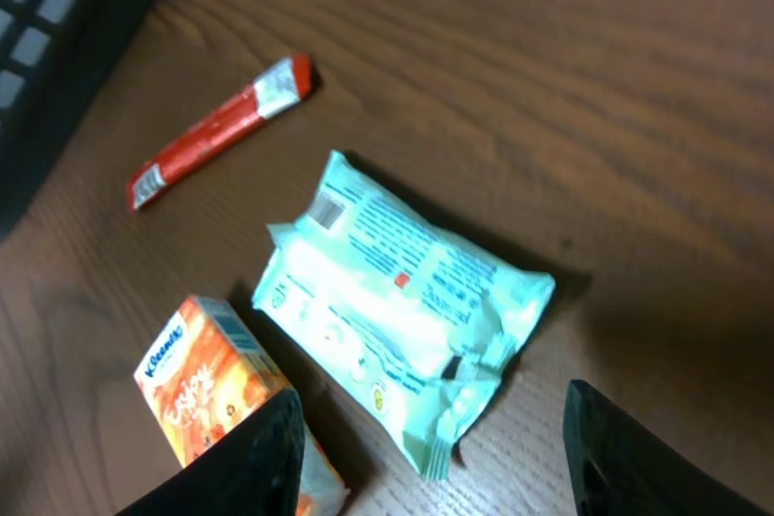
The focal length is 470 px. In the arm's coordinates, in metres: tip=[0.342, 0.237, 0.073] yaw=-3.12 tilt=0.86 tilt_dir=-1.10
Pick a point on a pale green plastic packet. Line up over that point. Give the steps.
Pale green plastic packet: at (409, 310)
Spot straight below the gripper: (527, 420)
Offset right in the image ≈ -0.034 m
Offset up in the image ≈ 0.038 m
Image right, in the arm's axes = (cos(yaw), sin(yaw)) = (cos(-3.12), sin(-3.12)) = (-1.000, -0.022)
Image up, in the arm's axes = (-sin(yaw), cos(yaw)) = (0.022, -1.000)
Move = offset right * image right + offset up * image up = -0.034 * (-1.000, -0.022) + 0.038 * (0.022, -1.000) = (0.035, -0.037) m
Goal = tip + move = (0.342, 0.237) + (0.035, -0.037) = (0.377, 0.200) m
Length of the move = sqrt(0.035^2 + (-0.037)^2) = 0.051 m
Lined up to begin with (within 0.02 m)? 0.051 >= 0.02, so no
